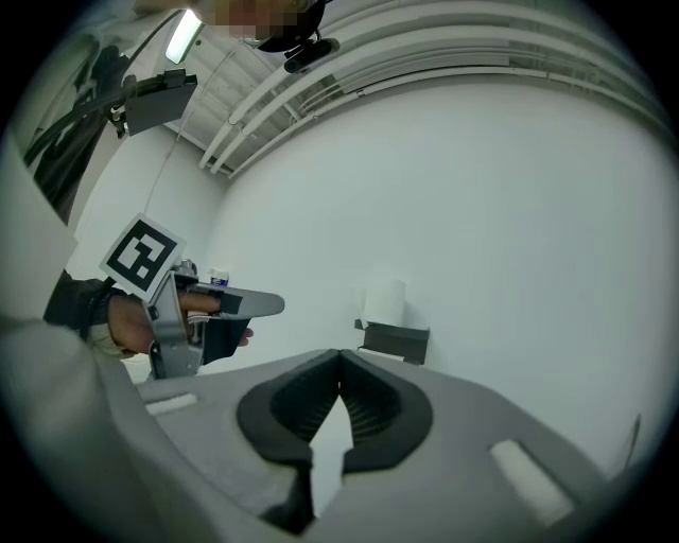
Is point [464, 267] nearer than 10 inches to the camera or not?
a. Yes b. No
b. No
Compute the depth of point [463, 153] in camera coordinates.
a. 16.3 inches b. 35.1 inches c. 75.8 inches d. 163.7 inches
a. 16.3 inches
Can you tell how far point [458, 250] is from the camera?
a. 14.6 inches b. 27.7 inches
a. 14.6 inches
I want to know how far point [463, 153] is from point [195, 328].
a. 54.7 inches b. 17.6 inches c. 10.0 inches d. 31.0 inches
d. 31.0 inches
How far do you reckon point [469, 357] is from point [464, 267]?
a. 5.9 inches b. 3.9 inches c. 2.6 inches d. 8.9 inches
d. 8.9 inches
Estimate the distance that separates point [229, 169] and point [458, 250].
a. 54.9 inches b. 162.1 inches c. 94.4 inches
c. 94.4 inches
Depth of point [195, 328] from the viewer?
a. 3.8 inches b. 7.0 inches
a. 3.8 inches
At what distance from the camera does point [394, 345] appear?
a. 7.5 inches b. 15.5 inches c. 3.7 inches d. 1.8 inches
b. 15.5 inches
